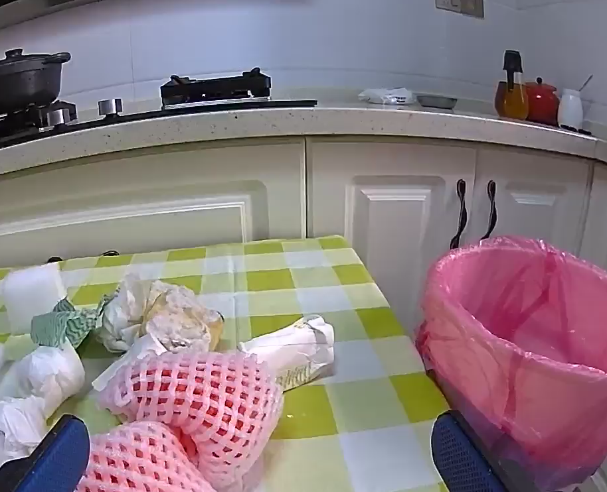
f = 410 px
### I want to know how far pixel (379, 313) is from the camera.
16.7 in, roughly.

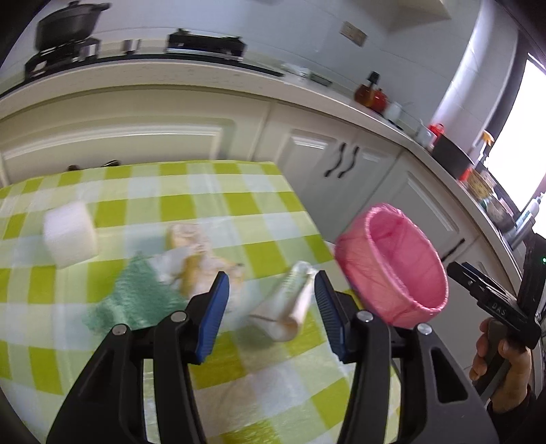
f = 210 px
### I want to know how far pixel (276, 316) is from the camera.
8.8 in, roughly.

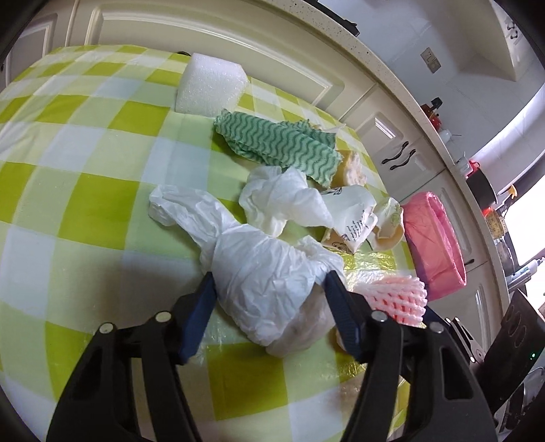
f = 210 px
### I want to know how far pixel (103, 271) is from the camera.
3.9 in, roughly.

